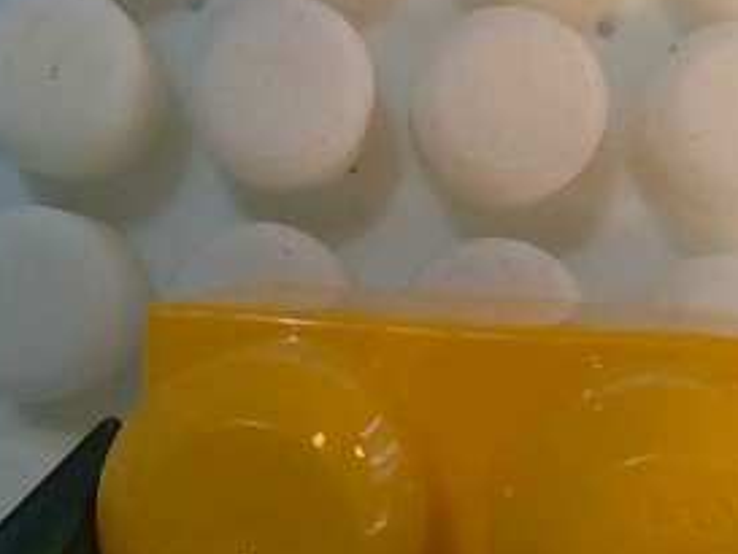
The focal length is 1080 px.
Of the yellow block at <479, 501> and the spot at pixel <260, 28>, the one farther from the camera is the spot at pixel <260, 28>.
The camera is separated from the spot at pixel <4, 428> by 16.7 centimeters.
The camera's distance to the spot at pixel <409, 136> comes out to 15.7 centimeters.
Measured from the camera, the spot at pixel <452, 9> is 15.7 centimeters away.
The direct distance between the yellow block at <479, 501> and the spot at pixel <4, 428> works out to 9.8 centimeters.
